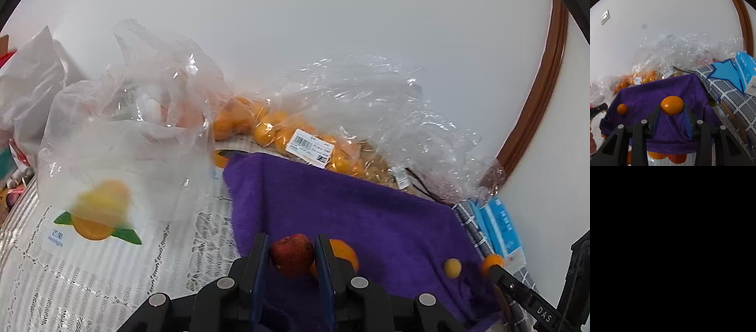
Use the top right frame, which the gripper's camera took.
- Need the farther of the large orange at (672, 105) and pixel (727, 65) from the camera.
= pixel (727, 65)
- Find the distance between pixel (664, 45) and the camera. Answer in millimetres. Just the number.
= 345
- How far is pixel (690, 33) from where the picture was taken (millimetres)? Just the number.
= 321
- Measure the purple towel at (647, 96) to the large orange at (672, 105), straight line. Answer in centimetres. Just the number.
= 18.2
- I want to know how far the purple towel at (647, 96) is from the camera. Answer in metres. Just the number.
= 0.266
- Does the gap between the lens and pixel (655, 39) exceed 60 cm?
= No
